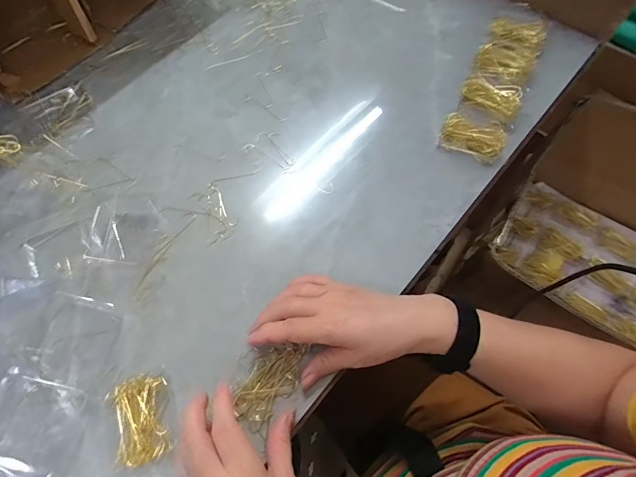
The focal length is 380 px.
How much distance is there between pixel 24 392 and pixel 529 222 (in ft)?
2.61

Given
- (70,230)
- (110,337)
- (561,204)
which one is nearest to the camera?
(110,337)

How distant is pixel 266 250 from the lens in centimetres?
41.9

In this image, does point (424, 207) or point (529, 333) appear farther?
point (424, 207)

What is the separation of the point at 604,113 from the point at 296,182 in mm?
508

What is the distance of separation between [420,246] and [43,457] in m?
0.41

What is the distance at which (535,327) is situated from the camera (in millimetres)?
350

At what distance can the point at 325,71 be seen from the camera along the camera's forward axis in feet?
1.79

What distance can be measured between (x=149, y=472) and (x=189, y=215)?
0.25 m

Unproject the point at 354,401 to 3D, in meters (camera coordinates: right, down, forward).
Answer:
(0.052, 0.229, 0.538)

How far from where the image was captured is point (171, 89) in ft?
1.74

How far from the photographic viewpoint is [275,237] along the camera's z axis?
424mm

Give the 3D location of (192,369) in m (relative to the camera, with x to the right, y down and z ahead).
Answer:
(-0.121, 0.127, 0.371)

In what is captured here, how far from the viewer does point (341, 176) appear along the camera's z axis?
455mm

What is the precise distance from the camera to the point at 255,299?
392 millimetres

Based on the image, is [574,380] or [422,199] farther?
[422,199]

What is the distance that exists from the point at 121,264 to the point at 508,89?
0.51 meters

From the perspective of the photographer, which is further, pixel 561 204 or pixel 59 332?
pixel 561 204

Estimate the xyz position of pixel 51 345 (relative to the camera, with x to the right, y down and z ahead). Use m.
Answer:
(-0.266, 0.107, 0.384)

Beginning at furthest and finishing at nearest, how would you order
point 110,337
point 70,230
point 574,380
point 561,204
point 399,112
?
point 561,204, point 399,112, point 70,230, point 110,337, point 574,380

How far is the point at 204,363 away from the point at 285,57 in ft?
1.39

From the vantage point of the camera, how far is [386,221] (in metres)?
0.44

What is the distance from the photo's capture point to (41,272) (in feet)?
1.35
